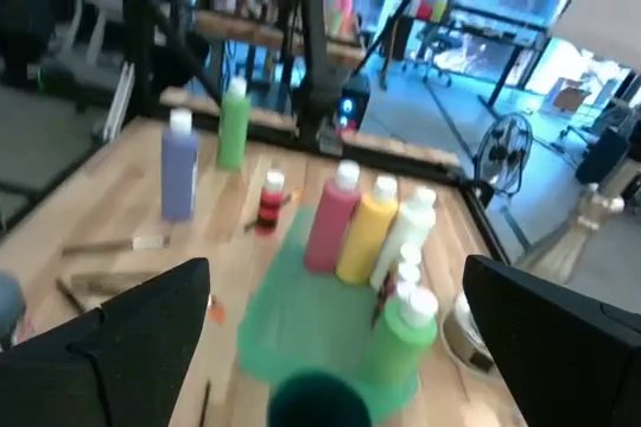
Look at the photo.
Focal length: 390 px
Depth estimate for the yellow bottle located at column 376, row 209, please. I need it in centimeters.
Answer: Approximately 47.8 centimetres
In this picture, how far from the camera is the purple bottle located at column 178, row 138 in centimeters?
Answer: Approximately 50.7 centimetres
how wide would u say the purple bottle located at column 178, row 138 is
I need it in centimeters.
Answer: Approximately 4.8 centimetres
What does the yellow bottle located at column 376, row 209 measure across in centimeters?
Answer: Approximately 4.6 centimetres
